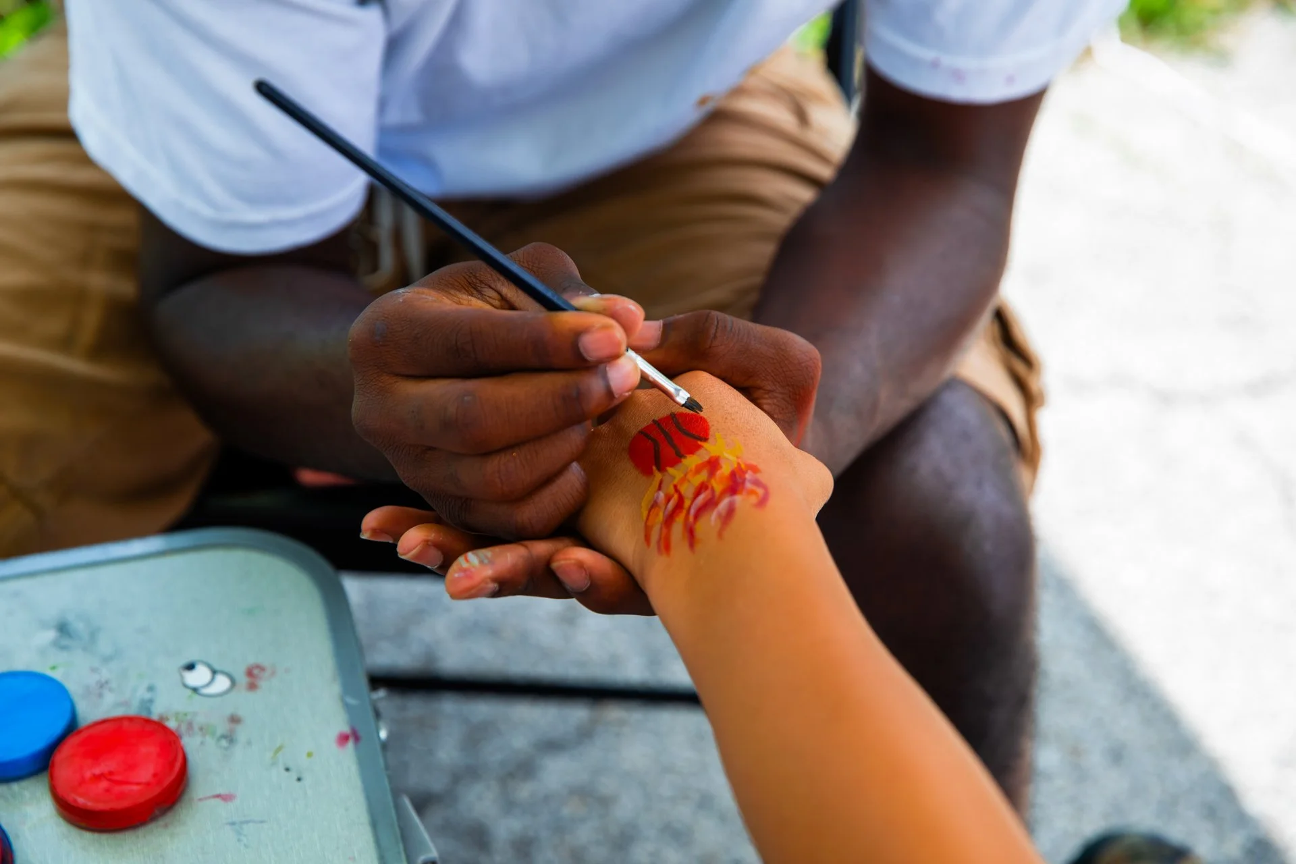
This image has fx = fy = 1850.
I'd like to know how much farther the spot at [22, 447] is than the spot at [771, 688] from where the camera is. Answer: 9.1 inches.
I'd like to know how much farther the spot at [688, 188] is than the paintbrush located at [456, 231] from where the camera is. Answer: 10.4 inches.
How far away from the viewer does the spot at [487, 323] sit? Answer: 21.3 inches.
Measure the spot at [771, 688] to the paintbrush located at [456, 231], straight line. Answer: 7.0 inches.
